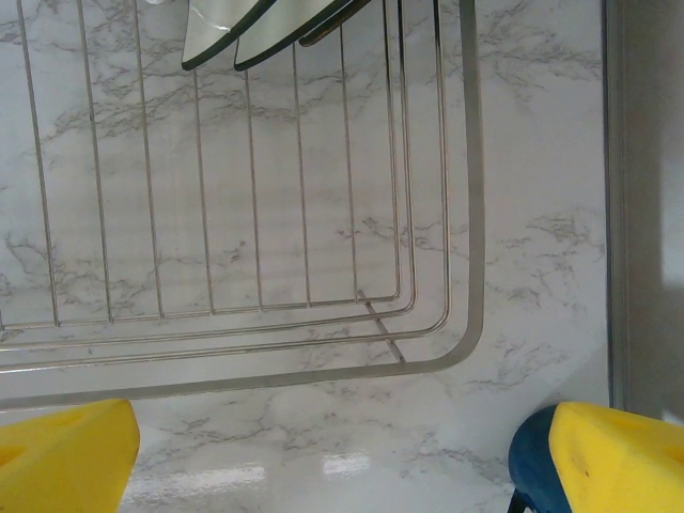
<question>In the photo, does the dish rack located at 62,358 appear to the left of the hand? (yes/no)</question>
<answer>Yes</answer>
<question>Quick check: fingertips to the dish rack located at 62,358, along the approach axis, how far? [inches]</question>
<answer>5.9 inches</answer>
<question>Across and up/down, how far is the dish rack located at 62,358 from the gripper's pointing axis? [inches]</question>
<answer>Left 7.3 inches / down 4.0 inches</answer>
